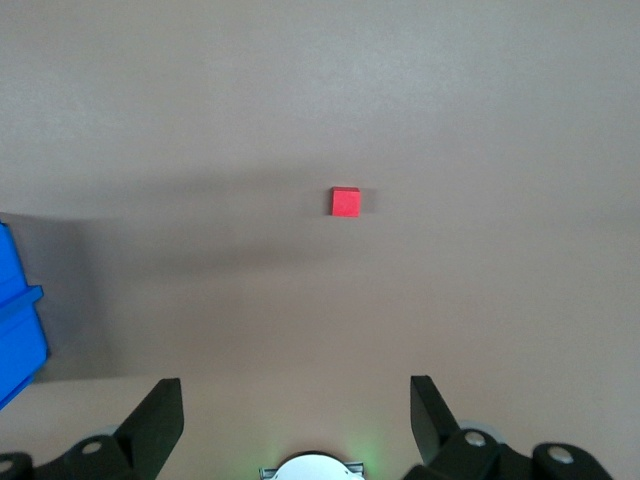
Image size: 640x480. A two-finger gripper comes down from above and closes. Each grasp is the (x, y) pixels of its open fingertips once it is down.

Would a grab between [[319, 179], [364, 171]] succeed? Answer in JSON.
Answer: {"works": false, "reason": "slips"}

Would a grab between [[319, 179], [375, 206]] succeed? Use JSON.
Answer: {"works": true}

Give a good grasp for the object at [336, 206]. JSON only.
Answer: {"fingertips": [[324, 199], [364, 199]]}

